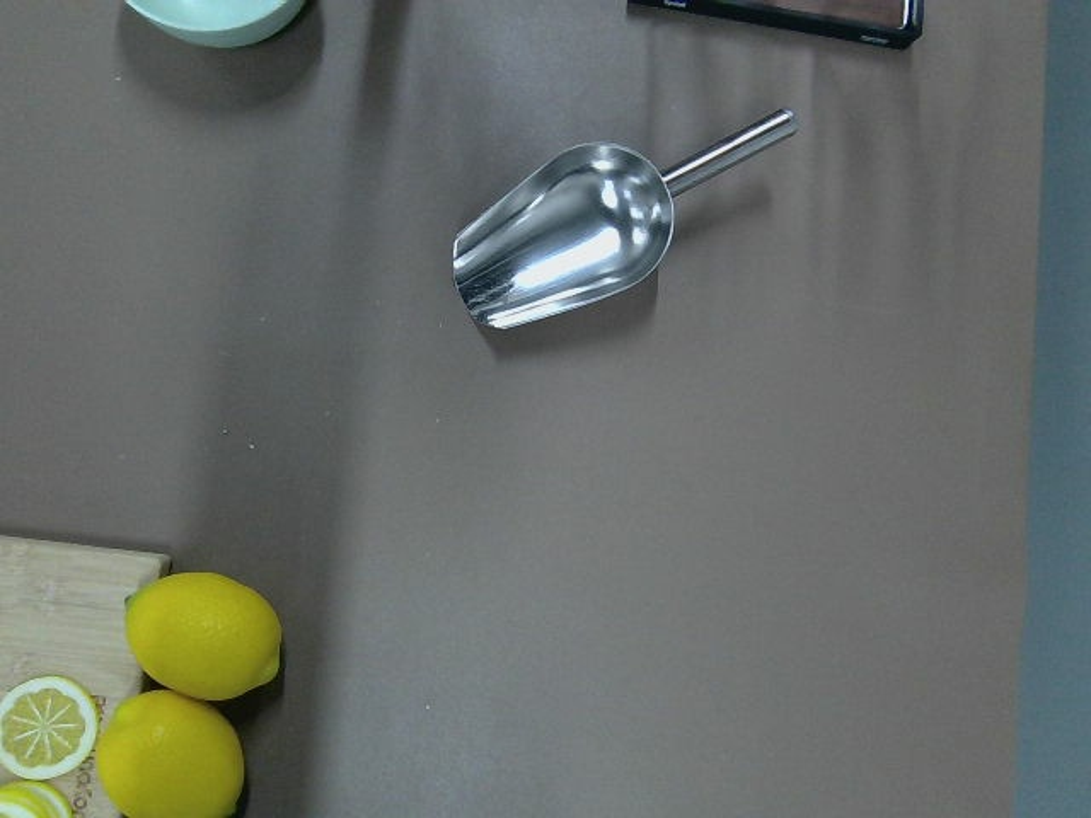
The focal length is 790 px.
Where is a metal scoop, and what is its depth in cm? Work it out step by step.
Pixel: (585, 225)
Edge pixels: (457, 288), (793, 121)
Apparent size = √((793 − 457)² + (288 − 121)²) = 375 px
True size ≈ 23.8 cm
Depth = focal length × true size ÷ apparent size = 790 × 23.8 ÷ 375 = 50.1 cm
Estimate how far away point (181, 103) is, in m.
0.524
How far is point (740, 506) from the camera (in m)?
0.526
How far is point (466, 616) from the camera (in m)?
0.503
